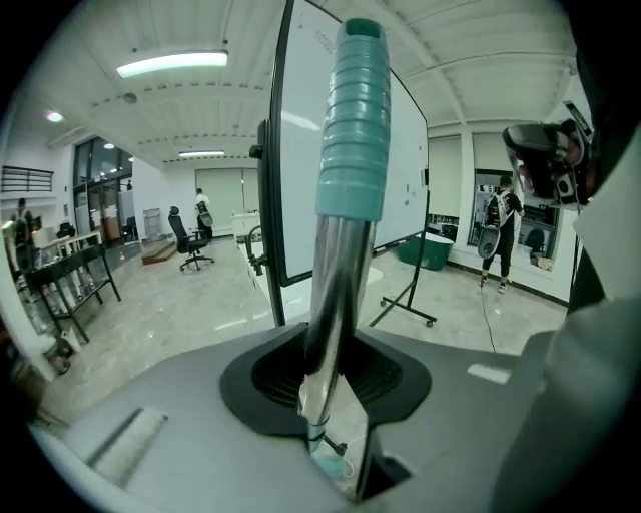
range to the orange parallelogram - not found
d(the shiny metal pole at (331, 301), point (264, 230)) - 0.24 m
